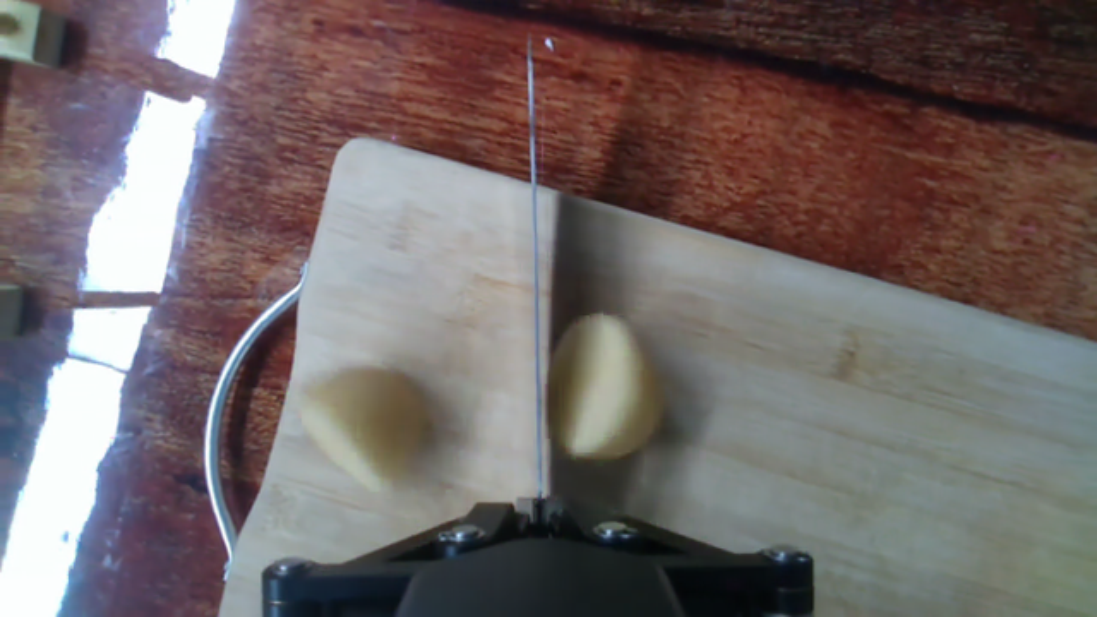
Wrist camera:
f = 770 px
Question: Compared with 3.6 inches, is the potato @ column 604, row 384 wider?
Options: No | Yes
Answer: No

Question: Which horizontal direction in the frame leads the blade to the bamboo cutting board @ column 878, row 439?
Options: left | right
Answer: right

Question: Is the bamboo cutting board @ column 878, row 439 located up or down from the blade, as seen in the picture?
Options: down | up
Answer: down

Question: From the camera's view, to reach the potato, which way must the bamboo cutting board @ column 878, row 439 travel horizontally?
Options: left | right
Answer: left

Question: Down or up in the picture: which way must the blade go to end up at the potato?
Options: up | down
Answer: down

